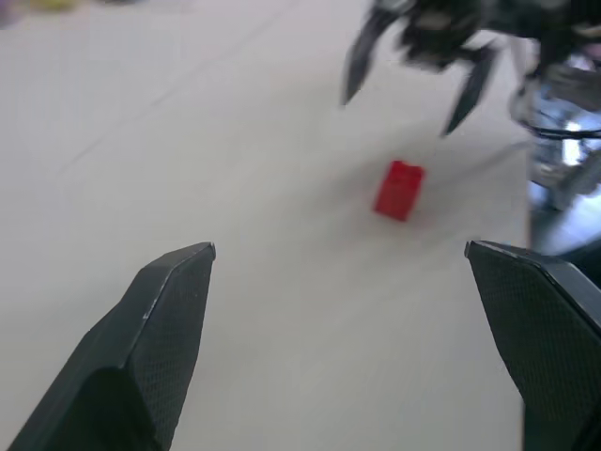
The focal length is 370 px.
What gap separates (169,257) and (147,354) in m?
0.028

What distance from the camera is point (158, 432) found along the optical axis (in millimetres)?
63

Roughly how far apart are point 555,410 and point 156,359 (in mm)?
72

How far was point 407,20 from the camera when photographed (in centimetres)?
25.5

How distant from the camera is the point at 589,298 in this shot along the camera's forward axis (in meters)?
0.065

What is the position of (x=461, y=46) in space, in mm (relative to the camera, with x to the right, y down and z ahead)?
(112, -126, 255)

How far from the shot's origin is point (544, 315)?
7.0 centimetres

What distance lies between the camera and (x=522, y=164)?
0.358 meters

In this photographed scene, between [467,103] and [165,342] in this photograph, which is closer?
[165,342]

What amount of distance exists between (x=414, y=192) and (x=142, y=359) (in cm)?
26.2

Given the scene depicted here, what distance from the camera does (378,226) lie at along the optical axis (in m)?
0.296

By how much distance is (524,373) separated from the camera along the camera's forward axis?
7.6 centimetres

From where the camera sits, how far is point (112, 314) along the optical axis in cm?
6.4

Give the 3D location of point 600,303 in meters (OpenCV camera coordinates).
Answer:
(0.052, 0.013, 0.063)

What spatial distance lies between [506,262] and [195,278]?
71 mm

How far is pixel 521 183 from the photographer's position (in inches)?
13.52

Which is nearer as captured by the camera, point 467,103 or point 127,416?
point 127,416

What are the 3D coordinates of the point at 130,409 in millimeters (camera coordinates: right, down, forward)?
(-27, 29, 58)
